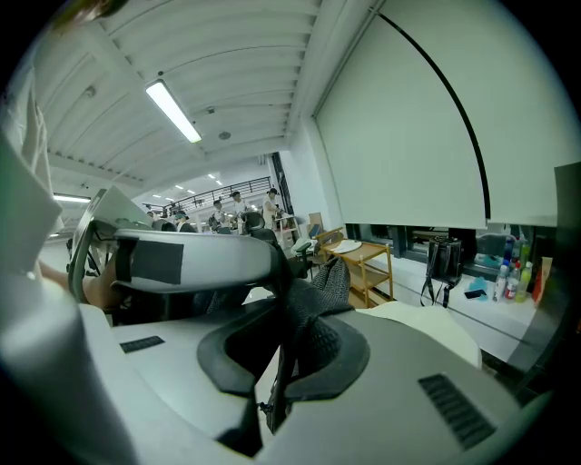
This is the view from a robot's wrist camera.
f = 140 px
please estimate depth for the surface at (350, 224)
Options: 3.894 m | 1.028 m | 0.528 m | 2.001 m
2.001 m
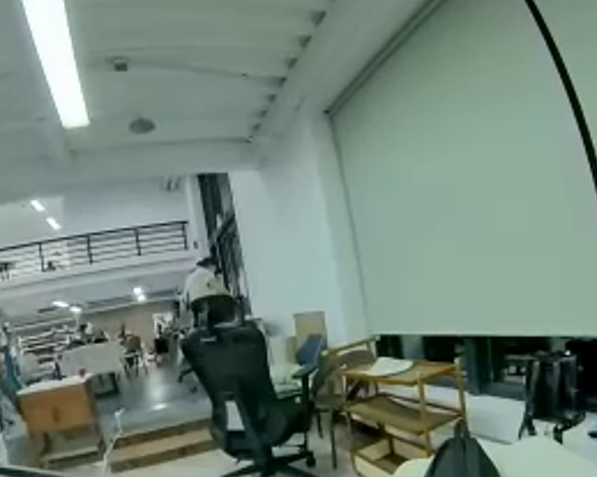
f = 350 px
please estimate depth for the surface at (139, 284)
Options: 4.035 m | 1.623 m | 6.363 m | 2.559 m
4.035 m
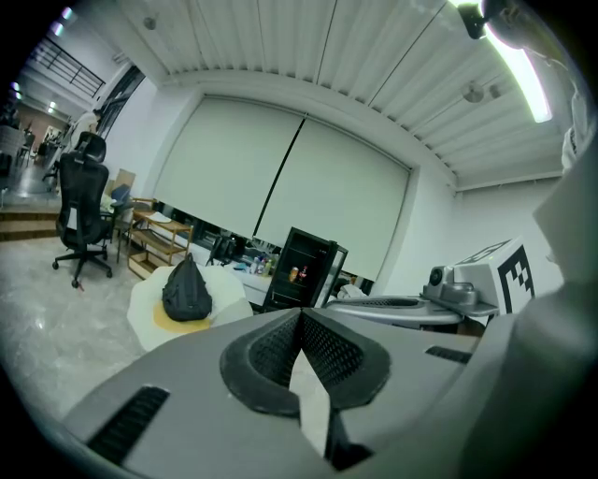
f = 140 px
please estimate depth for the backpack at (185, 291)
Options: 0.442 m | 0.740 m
0.740 m
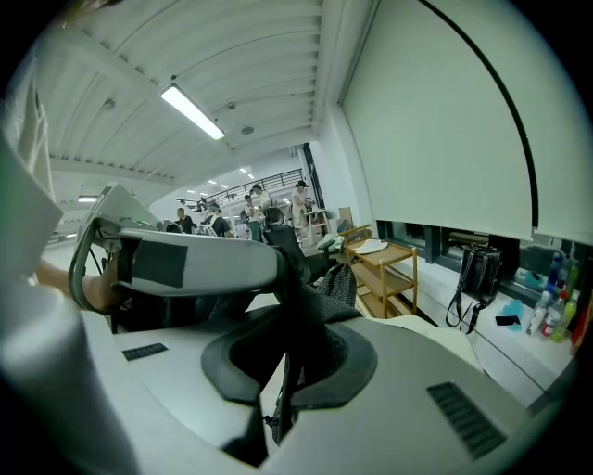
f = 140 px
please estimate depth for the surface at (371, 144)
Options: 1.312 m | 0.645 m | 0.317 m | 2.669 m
1.312 m
